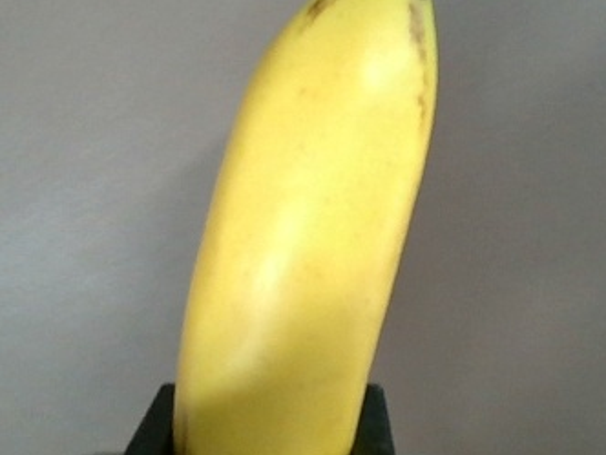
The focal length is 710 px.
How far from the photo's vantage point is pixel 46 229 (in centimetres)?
23.1

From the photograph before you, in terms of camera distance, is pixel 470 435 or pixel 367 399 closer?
pixel 367 399

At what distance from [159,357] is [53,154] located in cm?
7.5

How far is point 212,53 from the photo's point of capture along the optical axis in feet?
0.725

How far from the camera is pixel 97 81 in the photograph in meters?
0.223

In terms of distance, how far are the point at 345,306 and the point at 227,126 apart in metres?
0.115

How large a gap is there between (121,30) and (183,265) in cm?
7.8

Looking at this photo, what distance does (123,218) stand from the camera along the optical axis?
0.230m

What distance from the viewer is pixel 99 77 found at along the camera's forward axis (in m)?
0.223

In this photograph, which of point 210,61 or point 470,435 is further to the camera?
point 470,435

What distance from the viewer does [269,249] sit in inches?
4.72

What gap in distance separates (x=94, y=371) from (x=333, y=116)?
0.158 metres

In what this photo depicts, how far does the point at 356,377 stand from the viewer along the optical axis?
0.429 ft

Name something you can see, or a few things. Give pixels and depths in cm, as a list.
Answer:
- banana (305, 282): 12.1 cm

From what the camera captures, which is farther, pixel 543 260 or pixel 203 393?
pixel 543 260

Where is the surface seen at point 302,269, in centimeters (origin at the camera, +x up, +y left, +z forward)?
(-0.7, 0.0, 12.0)

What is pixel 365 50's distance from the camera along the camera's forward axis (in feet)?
0.379

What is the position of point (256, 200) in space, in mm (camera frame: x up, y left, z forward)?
(5, 8, 121)
